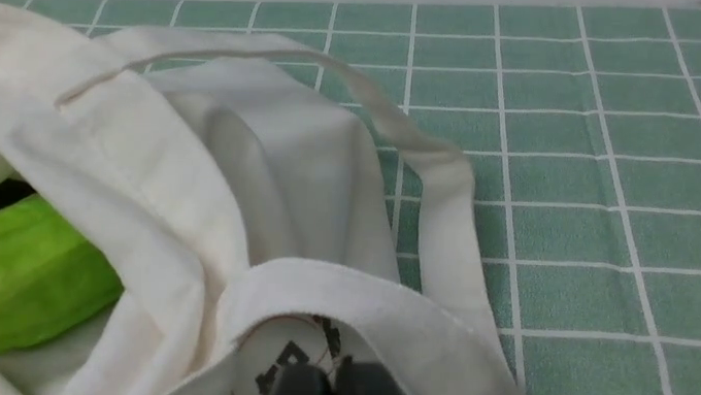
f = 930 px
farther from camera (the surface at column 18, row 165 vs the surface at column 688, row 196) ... The surface at column 688, row 196.
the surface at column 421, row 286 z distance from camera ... 36.4 centimetres.
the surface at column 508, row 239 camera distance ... 38.8 centimetres.
